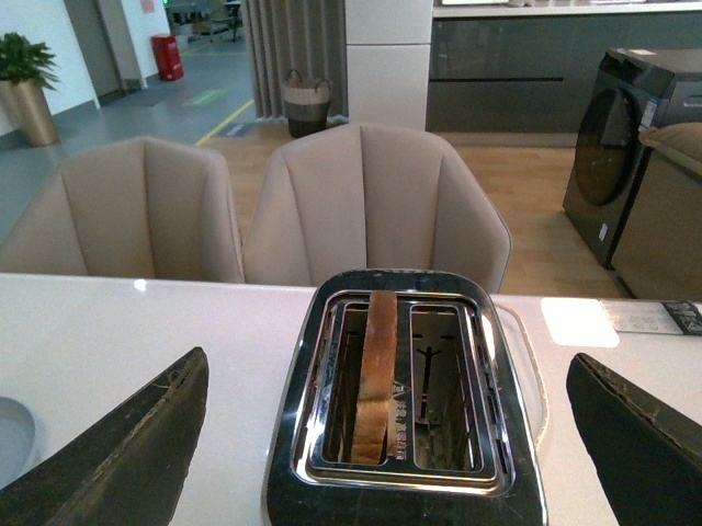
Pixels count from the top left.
The distance between the lens and the point at [468, 285] is 0.369 m.
Straight-line distance, the bread at [382, 374] to the toaster at [403, 482]: 0.057 m.
Relative to the camera, the toaster at [403, 482] sits at a depth of 0.224 m.
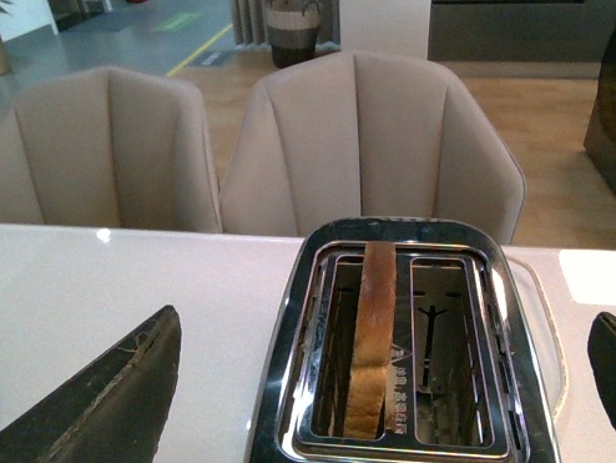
The distance between the lens and the toaster at [407, 408] is 0.250 m.
Straight-line distance, the toaster at [407, 408] to the point at [427, 132]: 0.655 m.
Relative to the camera, the point at [140, 434] sits at a depth of 0.086 m.
